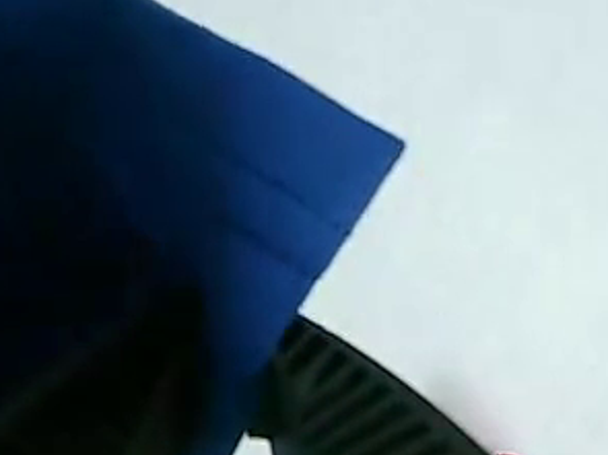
Estimate how far from the lens pixel x=332, y=272 is. No need to be exact.
Answer:
28 cm
I'm wondering how far pixel x=227, y=418 is from pixel x=330, y=381. No need to be exact.
Answer:
2 cm
Can you tell how far pixel x=584, y=114 is from the camera? No need to be exact.
Answer:
32 cm
Which object has the greater depth, pixel x=291, y=48 or pixel x=330, y=381?
Answer:
Pixel x=291, y=48
between pixel x=440, y=256 and pixel x=227, y=418 which is further from camera
Answer:
Pixel x=440, y=256
What is the depth value of pixel x=512, y=184? No need to be exact.
Answer:
30 cm
